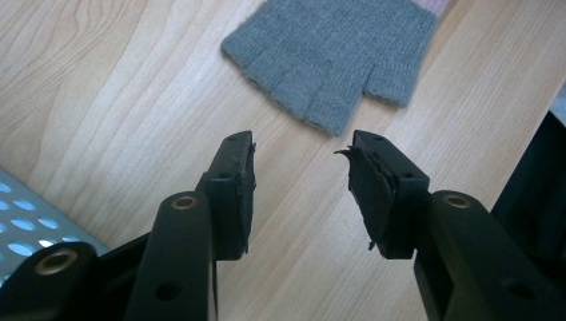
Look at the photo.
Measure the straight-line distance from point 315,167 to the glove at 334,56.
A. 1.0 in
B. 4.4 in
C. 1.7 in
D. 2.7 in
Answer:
D
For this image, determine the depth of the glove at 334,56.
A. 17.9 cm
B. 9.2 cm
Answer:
A
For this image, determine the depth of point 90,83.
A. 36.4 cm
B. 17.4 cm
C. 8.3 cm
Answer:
B
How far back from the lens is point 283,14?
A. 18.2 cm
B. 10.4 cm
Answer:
A
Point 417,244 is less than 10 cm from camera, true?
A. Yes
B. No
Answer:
A
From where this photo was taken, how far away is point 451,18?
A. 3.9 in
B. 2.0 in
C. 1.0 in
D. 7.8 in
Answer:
D
